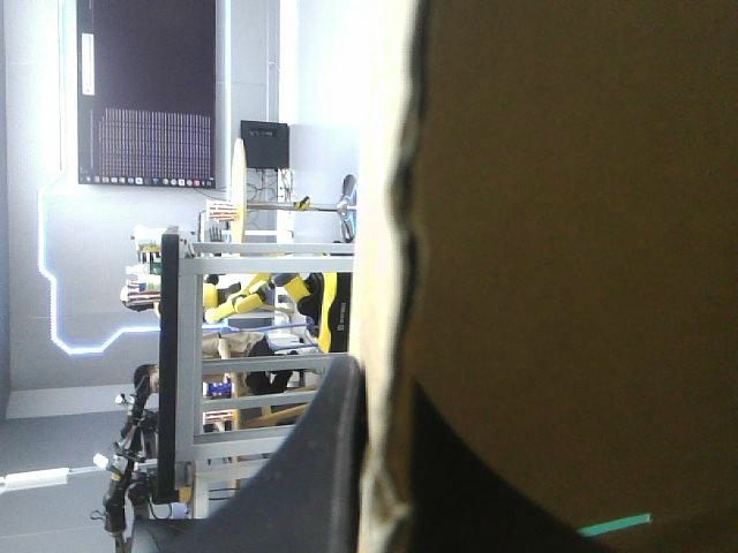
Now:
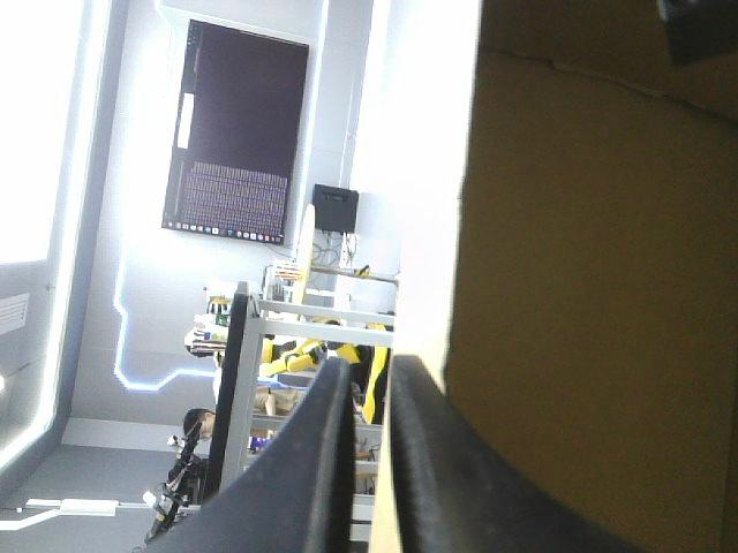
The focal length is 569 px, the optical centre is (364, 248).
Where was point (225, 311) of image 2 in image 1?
[158, 259]
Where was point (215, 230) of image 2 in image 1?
[138, 181]
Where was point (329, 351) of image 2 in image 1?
[277, 289]
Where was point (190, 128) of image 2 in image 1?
[94, 72]
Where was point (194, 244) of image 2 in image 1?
[118, 197]
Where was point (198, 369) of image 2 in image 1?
[143, 324]
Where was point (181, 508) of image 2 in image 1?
[137, 465]
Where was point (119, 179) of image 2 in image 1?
[22, 133]
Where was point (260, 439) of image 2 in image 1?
[216, 384]
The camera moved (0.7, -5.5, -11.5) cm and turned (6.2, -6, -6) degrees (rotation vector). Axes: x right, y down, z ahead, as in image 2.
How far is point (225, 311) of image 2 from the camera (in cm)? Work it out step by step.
Match in image 1: (158, 259)
Lens distortion: small
With the camera's turn undone = (158, 259) rotated by (-6.2, 6, 6) degrees = (219, 302)
Shift in y = 302 − 311 = -9 px, too small to triangulate
Depth by eye ≈ 251.5 cm
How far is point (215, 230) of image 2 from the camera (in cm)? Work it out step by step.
Match in image 1: (138, 181)
Lens distortion: small
With the camera's turn undone = (138, 181) rotated by (-6.2, 6, 6) degrees = (211, 225)
Shift in y = 225 − 230 = -5 px, too small to triangulate
Depth by eye ≈ 554.4 cm
